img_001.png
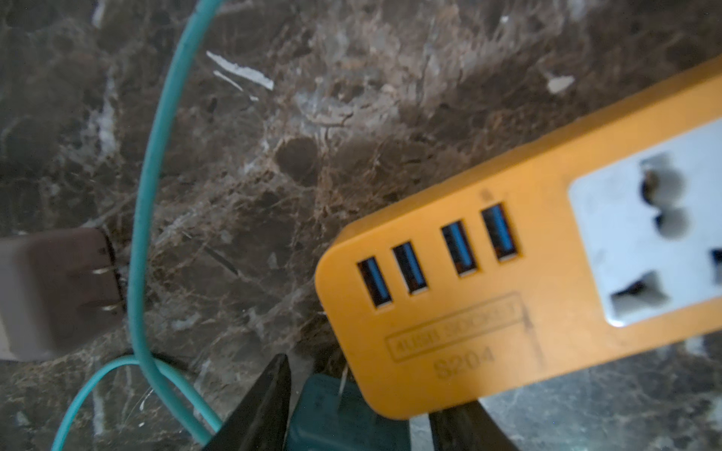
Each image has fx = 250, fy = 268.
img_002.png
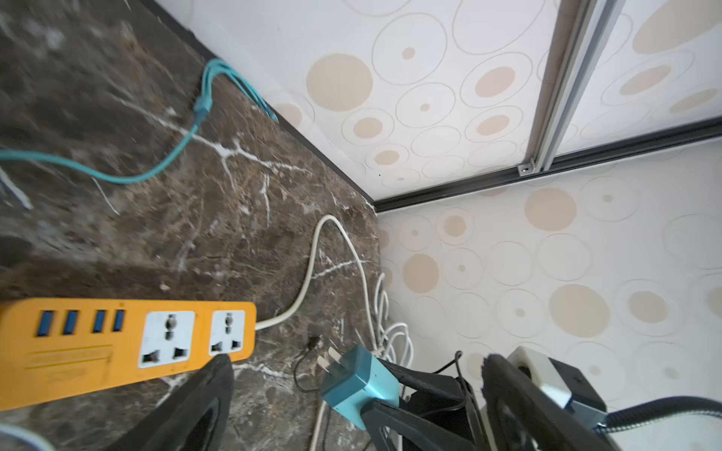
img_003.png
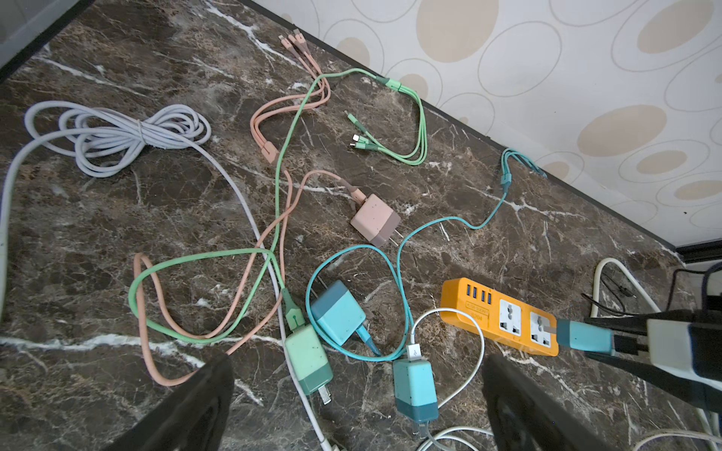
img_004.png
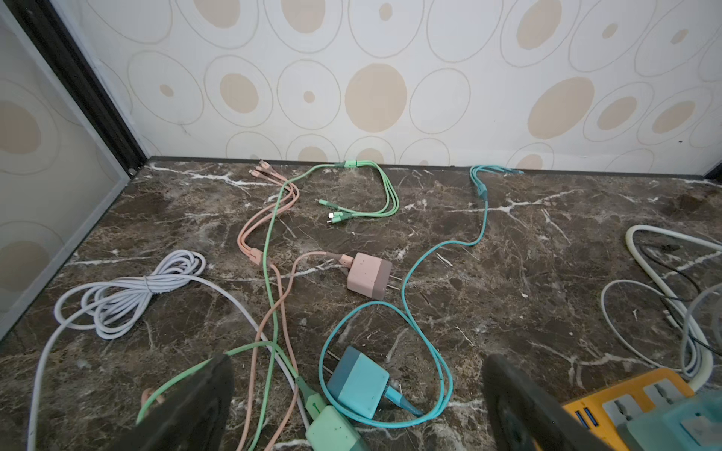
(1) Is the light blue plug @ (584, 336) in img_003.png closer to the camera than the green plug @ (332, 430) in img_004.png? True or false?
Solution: False
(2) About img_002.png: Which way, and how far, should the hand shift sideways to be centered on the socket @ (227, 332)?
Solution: Left: 0.11 m
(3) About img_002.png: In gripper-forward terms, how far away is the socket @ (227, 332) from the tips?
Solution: Around 0.10 m
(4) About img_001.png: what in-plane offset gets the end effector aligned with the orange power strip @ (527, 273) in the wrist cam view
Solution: Right: 0.04 m, then up: 0.05 m
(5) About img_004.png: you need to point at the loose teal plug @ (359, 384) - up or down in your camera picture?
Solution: Down
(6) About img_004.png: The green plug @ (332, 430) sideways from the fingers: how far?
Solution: Left: 0.02 m
